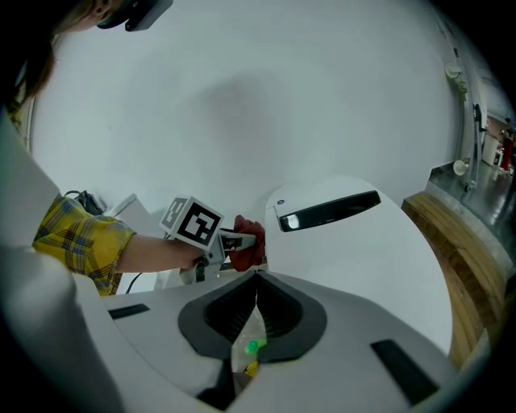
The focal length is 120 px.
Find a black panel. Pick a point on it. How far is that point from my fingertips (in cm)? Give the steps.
Where the fingertips would meet: at (251, 266), depth ≈ 10.7 cm
Black panel: at (327, 212), depth ≈ 26.7 cm
Ahead = object depth - fingertip depth = 26.7 - 10.7 = 16.0 cm
Right of the fingertips ≈ 17.1 cm
Down from the fingertips ≈ -4.5 cm
Total distance = sqrt(ahead^2 + right^2 + down^2) = sqrt(16.0^2 + 17.1^2 + (-4.5)^2) = 23.8 cm
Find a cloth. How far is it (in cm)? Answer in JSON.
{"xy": [250, 252], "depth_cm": 28.1}
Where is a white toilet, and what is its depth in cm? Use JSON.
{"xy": [364, 250], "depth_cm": 19.6}
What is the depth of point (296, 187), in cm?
39.2
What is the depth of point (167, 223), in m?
0.158
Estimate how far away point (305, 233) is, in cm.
26.2
